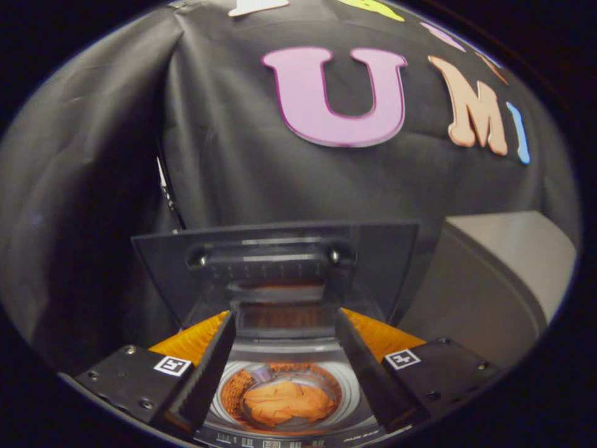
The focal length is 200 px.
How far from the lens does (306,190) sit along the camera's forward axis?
16.09 inches

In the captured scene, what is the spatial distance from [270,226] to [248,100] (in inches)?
12.21

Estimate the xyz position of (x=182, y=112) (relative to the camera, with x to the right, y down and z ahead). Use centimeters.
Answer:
(-22.9, -26.3, 30.4)

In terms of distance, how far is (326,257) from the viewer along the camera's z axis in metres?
0.21

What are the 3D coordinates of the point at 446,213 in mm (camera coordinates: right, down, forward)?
(380, -37, 423)

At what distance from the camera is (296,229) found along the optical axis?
21.5cm

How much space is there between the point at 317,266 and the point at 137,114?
0.40 meters

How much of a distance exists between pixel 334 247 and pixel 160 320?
386mm

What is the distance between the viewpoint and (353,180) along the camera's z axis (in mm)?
398

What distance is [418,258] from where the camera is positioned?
0.48 metres

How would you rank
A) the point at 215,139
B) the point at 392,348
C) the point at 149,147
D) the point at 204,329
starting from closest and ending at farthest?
the point at 392,348 → the point at 204,329 → the point at 149,147 → the point at 215,139

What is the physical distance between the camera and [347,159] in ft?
1.24

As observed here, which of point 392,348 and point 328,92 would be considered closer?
point 392,348

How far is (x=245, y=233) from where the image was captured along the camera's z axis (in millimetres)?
213

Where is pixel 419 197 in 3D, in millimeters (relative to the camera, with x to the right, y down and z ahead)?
(279, -72, 409)

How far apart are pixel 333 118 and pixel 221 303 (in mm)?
411

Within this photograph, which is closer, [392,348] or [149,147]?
[392,348]

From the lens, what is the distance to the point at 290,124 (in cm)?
34.9

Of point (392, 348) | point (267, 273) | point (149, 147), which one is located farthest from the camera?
point (149, 147)

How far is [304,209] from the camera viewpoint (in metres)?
0.42

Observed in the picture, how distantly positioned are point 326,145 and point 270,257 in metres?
0.28

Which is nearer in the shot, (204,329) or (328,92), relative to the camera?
(204,329)

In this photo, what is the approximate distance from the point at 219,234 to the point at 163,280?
0.14m
